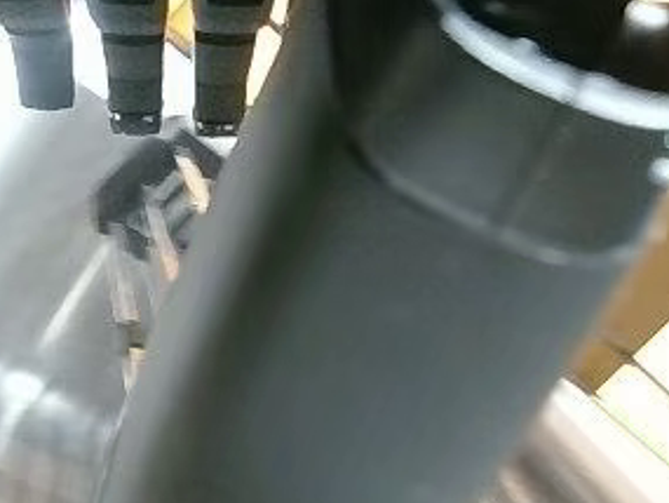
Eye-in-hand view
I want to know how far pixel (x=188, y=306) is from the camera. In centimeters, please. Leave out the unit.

8.1

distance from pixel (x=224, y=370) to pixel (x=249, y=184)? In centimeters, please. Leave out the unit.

2.0

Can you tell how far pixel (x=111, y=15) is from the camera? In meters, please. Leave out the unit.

0.137

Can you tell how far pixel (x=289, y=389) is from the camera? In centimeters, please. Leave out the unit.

7.3

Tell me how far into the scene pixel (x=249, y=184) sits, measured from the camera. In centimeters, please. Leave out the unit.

6.9

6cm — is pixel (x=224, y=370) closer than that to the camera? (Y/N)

N

